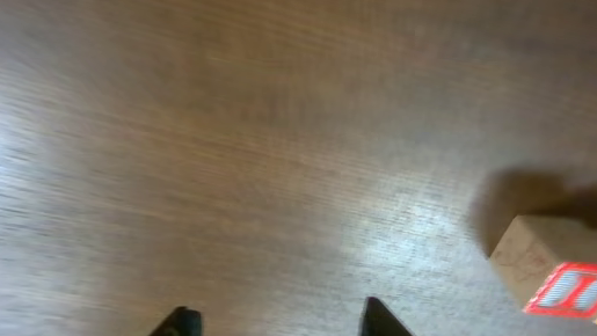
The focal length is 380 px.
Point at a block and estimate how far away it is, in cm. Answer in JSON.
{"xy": [563, 263], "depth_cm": 14.1}
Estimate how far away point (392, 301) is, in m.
0.199
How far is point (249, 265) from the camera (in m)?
0.185
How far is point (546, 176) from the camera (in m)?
0.155
